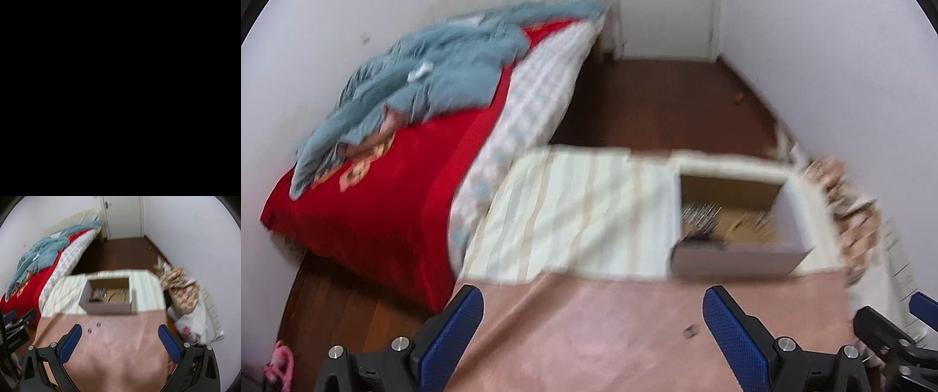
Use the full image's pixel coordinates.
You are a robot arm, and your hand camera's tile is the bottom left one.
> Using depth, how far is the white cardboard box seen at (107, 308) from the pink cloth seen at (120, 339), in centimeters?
11.3 centimeters.
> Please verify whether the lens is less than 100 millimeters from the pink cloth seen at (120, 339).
No.
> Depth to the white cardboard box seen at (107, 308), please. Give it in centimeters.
31.2 centimeters.
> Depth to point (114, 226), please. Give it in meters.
1.720 meters.
